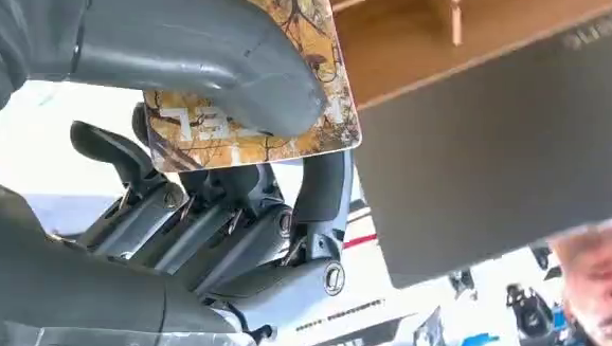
Of the spot at pixel x=541, y=20 and the spot at pixel x=414, y=177, which has the smaller depth? The spot at pixel x=541, y=20 is closer to the camera.
So how far away from us is the spot at pixel x=427, y=116 in this picture? Close to 34.2 cm.
Next, the distance between the spot at pixel x=446, y=115 and the spot at pixel x=405, y=267. It comes to 11.5 cm.
Say which is nearer to the lens: the spot at pixel x=405, y=267 or the spot at pixel x=464, y=59. Pretty sure it's the spot at pixel x=464, y=59.
Tell me how far into the scene the spot at pixel x=446, y=115 sits, measured from the camera. 33.6 cm or so.
Along the viewing direction, how far away is the spot at pixel x=420, y=196? It's roughly 33.8 cm from the lens.
If you measured straight from the spot at pixel x=414, y=177 to the spot at pixel x=464, y=59 with a ruler, what would you get? It's about 10.8 cm.
